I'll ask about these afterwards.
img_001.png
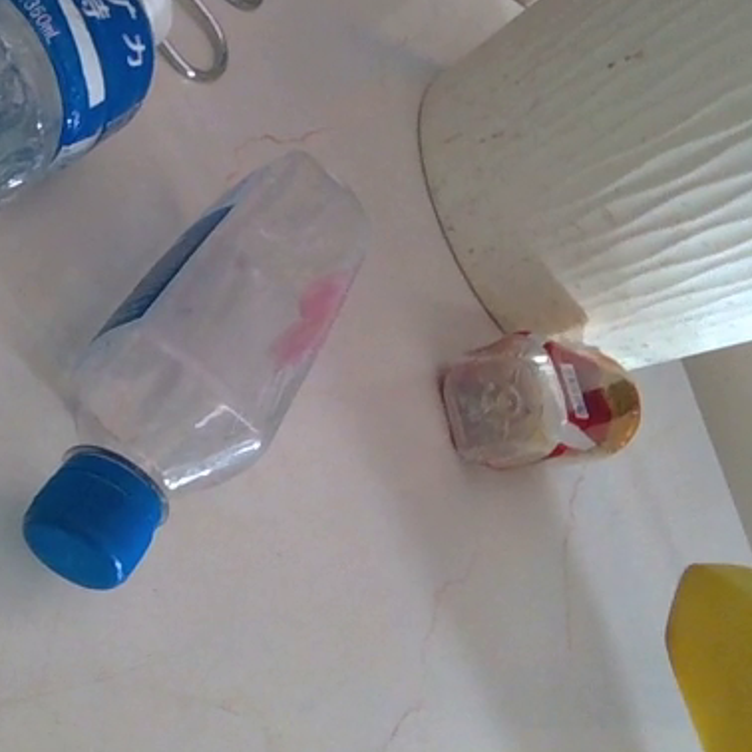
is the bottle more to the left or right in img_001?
left

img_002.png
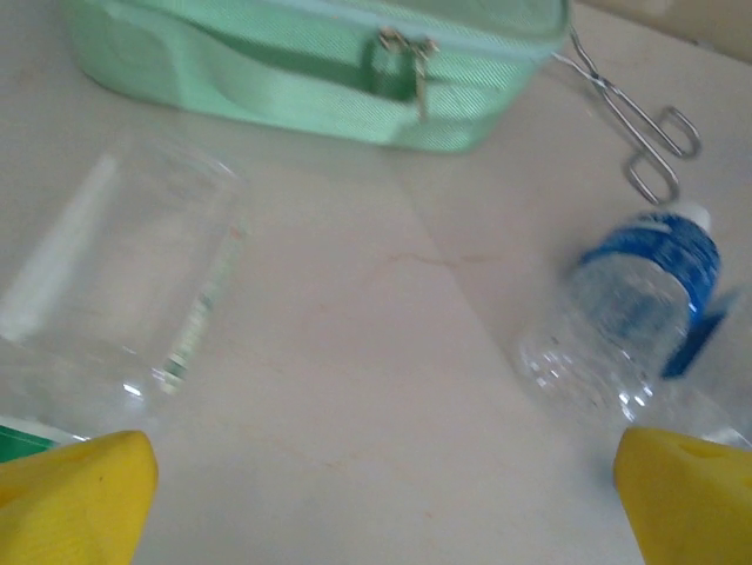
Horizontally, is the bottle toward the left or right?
right

